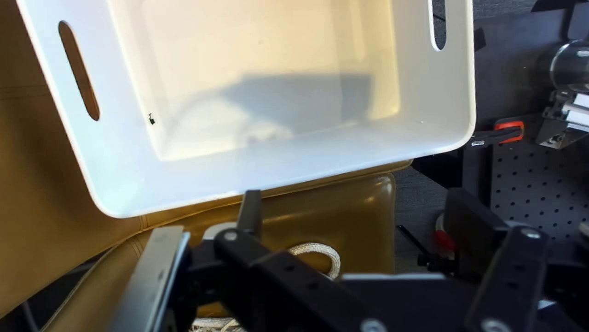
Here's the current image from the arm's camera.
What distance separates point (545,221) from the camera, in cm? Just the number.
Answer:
55.8
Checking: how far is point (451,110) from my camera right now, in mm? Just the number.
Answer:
358
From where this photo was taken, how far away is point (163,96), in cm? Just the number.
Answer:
45.5
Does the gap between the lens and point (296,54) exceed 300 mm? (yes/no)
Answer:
yes
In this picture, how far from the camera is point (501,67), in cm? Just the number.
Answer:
49.0
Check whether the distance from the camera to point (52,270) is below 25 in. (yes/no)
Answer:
yes
